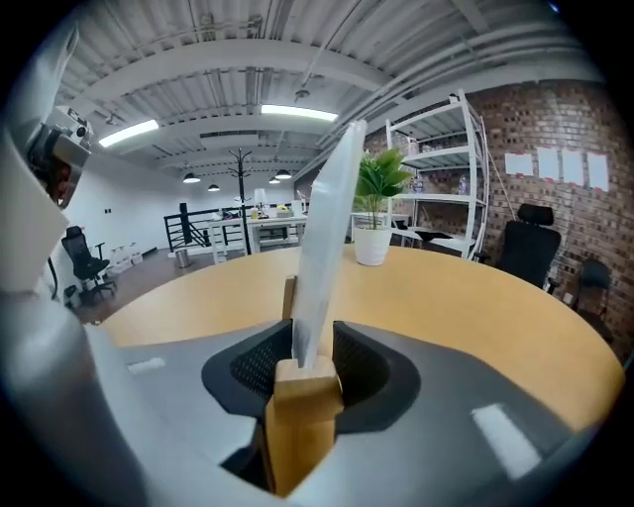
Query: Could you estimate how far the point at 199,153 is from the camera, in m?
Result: Roughly 3.704 meters.
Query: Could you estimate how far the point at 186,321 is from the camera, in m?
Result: Roughly 0.187 meters.
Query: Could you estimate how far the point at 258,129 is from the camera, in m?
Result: Roughly 2.674 meters.
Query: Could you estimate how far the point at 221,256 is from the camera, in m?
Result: Roughly 2.838 meters.
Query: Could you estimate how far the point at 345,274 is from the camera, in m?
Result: Roughly 0.361 meters.
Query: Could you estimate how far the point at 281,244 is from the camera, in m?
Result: Roughly 3.834 meters.
